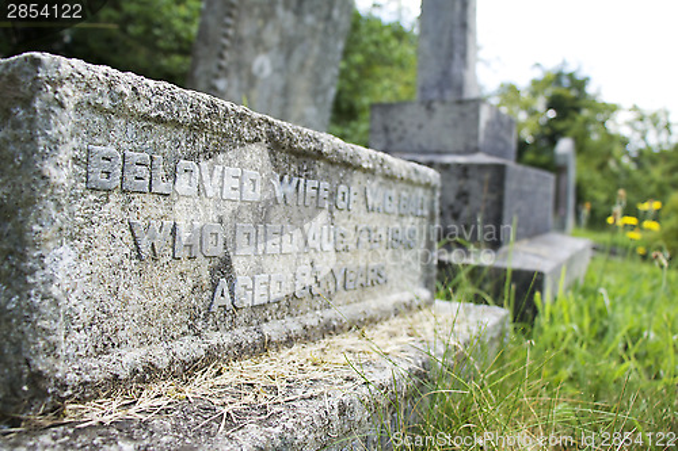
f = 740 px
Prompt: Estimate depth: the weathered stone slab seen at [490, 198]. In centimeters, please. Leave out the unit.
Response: 317

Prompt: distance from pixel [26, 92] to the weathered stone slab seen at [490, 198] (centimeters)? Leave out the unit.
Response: 205

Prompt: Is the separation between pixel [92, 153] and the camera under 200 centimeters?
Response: yes

